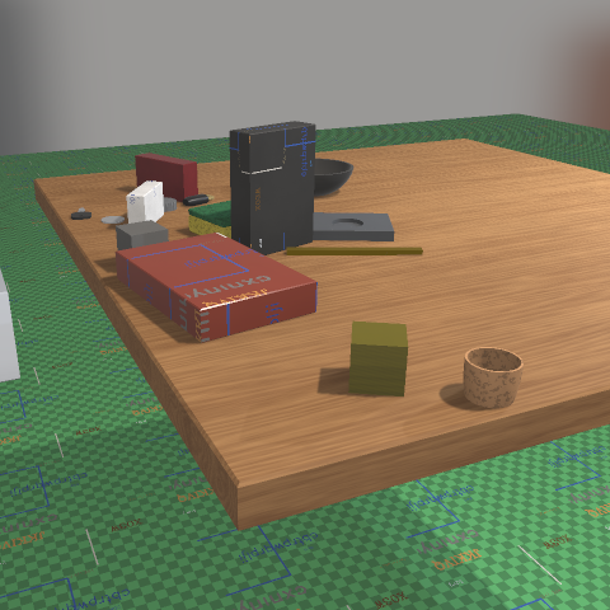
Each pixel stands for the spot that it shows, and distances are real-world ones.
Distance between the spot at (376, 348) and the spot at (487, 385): 6.5 cm
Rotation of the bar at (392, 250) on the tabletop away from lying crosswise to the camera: 3°
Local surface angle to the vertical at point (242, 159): 0°
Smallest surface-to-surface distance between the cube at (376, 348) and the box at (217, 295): 8.3 cm
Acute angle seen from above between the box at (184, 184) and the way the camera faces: 52°
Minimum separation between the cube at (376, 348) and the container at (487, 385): 3.3 cm
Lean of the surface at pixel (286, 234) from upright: 0°
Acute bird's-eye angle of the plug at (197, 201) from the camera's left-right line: 46°
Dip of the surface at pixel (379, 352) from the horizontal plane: 89°
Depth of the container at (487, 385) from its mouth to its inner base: 2.0 cm
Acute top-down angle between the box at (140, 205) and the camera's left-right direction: 84°
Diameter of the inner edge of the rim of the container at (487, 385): 3.0 cm
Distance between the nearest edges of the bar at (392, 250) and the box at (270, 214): 0.5 cm
